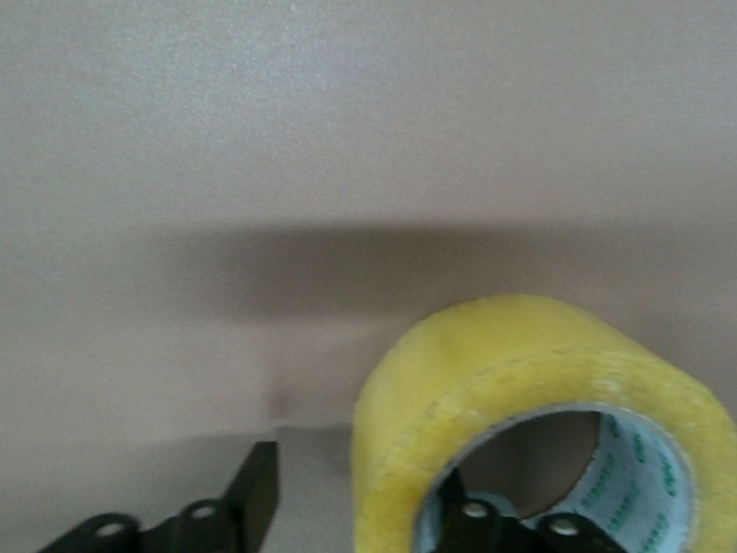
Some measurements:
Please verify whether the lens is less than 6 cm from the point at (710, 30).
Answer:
nope
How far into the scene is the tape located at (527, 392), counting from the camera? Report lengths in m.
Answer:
About 0.114 m.
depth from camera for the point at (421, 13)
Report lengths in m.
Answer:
The camera is 0.135 m from the point at (421, 13).
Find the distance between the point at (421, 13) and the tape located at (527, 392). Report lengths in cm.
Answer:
Close to 10.6 cm.
